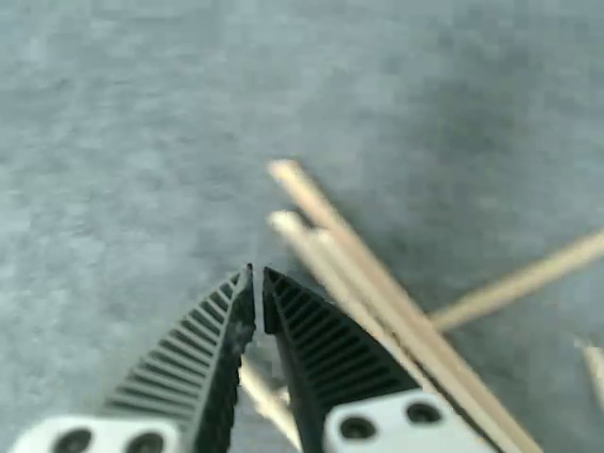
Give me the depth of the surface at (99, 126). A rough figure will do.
I'd say 5 in.
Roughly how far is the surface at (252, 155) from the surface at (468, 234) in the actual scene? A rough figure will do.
About 3 in apart.
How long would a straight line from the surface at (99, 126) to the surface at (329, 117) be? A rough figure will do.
It's about 3 in.
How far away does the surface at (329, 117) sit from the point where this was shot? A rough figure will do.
It's about 6 in away.
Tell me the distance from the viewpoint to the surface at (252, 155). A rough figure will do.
Close to 6 in.
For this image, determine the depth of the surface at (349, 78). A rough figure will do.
It's about 6 in away.
